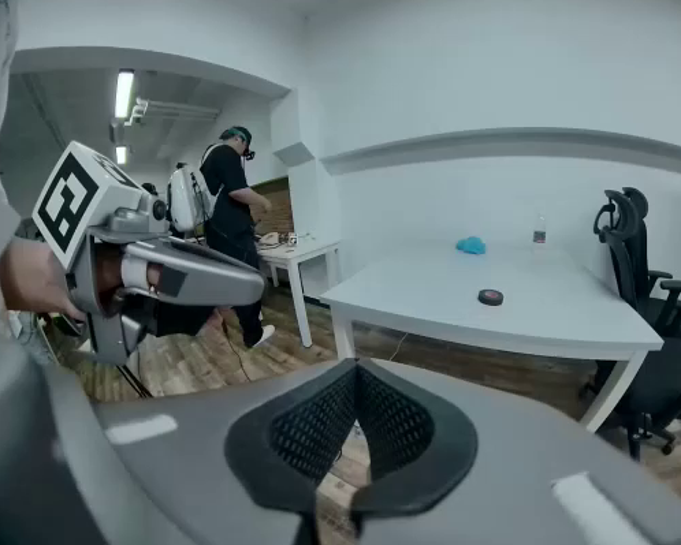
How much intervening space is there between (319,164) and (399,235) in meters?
0.938

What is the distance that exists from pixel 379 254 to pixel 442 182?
2.543 feet

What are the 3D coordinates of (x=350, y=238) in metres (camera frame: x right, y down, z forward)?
(0.091, -0.313, 1.872)

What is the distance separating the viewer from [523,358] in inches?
40.23

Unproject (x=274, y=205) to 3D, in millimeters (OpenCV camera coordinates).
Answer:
(-822, -811, 2427)

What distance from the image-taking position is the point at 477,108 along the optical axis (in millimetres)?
882

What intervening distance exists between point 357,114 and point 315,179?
0.650 m

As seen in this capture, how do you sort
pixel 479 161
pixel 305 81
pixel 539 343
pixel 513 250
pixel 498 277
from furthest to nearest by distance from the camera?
pixel 305 81 → pixel 479 161 → pixel 513 250 → pixel 498 277 → pixel 539 343

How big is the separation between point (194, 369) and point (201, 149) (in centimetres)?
367.2

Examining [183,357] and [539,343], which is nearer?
[539,343]

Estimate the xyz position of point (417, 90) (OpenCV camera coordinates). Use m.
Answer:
(0.496, -1.225, 1.042)

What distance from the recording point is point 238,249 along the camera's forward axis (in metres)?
1.291

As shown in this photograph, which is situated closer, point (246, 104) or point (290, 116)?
point (290, 116)

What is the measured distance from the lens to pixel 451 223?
1.321 metres

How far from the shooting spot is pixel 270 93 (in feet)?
4.624

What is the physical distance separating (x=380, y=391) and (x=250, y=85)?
2.054m

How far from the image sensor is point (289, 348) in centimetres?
152.2

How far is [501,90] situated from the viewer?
0.758m

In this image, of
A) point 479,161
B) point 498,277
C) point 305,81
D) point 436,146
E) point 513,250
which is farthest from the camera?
point 305,81

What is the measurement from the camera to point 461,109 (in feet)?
3.089

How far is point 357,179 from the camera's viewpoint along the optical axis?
5.461 feet

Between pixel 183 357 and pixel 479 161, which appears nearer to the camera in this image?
pixel 479 161

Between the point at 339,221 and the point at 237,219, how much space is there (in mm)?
924
